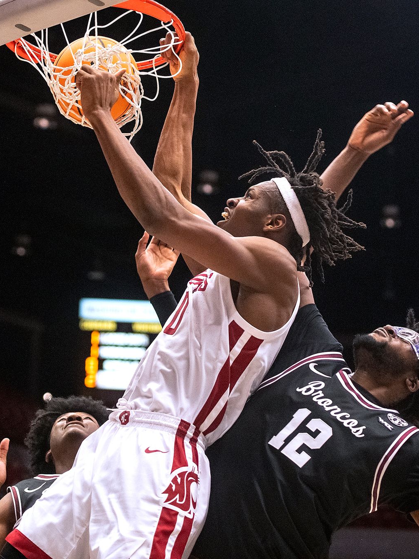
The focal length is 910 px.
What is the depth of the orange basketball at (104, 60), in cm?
297.7
